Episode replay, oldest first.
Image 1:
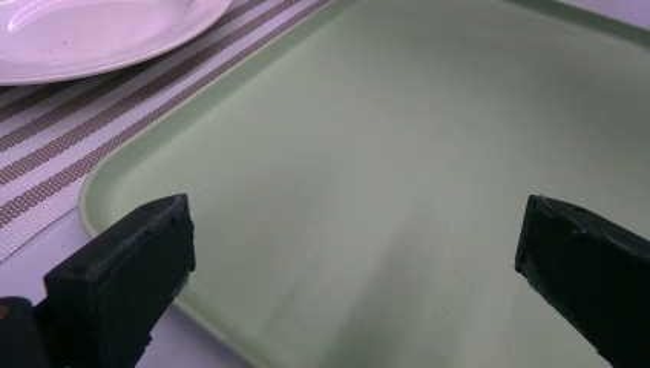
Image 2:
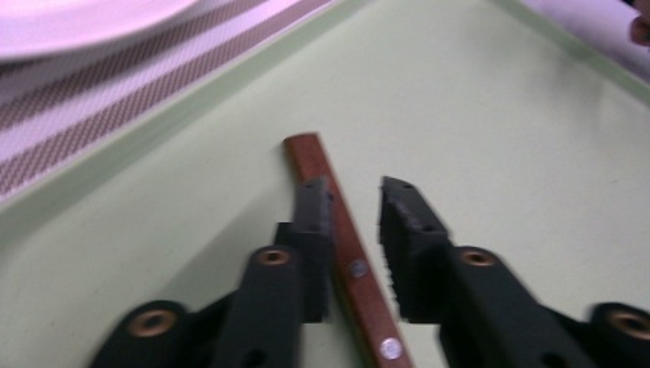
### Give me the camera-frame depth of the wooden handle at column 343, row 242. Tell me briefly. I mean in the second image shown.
That's 105mm.

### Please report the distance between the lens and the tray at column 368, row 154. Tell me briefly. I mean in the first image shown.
188mm from the camera.

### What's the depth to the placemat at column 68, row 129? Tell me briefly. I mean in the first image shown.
Approximately 184mm.

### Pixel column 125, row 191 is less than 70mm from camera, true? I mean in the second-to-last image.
No.

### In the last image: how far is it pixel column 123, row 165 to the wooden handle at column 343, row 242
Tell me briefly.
About 85mm.

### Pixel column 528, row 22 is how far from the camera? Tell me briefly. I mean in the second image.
Around 280mm.

